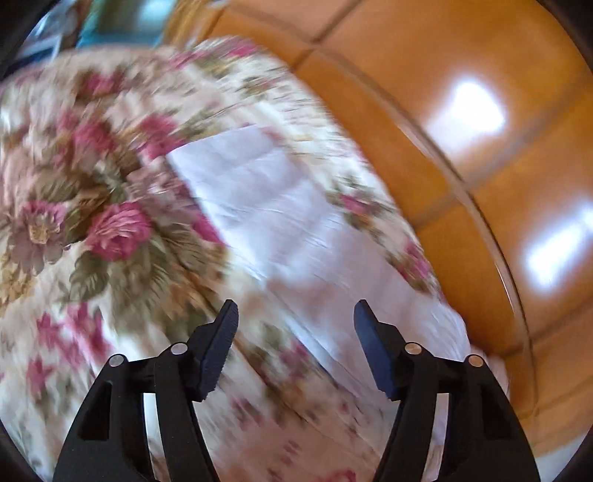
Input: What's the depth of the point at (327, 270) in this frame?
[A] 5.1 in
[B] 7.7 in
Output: B
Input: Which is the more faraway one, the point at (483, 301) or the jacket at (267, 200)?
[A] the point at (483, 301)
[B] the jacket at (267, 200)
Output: A
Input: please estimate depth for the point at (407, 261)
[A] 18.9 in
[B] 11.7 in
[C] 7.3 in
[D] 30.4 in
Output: B
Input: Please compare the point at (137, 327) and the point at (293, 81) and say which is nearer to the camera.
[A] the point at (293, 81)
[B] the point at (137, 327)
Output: B
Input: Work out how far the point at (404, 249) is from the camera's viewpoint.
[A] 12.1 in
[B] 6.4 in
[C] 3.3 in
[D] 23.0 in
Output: A
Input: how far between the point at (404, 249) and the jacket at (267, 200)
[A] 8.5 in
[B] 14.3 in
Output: A
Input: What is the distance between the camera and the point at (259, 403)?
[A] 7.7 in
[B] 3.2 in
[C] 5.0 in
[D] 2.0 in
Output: C
